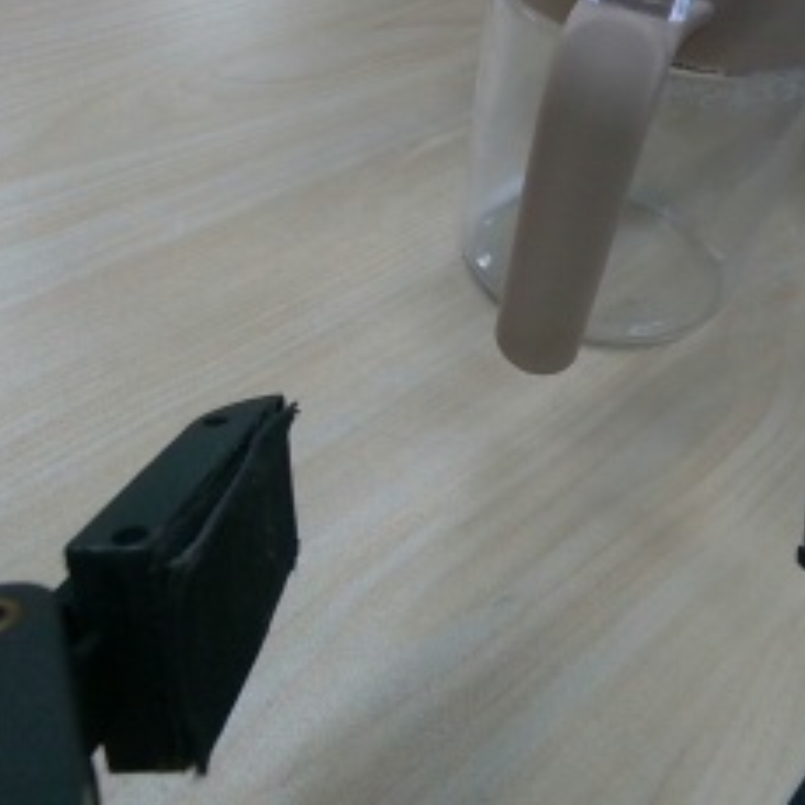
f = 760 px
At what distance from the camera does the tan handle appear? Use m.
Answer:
The camera is 0.12 meters from the tan handle.
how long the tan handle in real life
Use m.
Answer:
Around 0.07 meters, longest side.
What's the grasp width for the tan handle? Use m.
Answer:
roughly 0.02 meters
